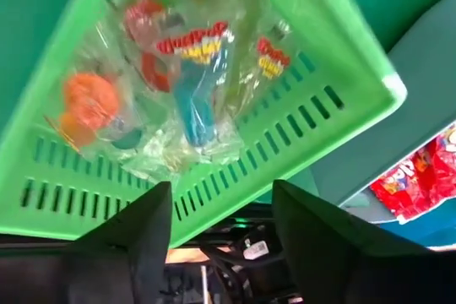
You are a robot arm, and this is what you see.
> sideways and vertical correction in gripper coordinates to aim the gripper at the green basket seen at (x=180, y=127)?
1.8 centimeters left, 2.0 centimeters up
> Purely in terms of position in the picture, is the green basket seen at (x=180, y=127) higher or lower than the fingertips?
higher
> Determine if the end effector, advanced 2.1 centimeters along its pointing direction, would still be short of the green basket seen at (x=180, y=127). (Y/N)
Y
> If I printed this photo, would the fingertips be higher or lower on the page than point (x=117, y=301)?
higher
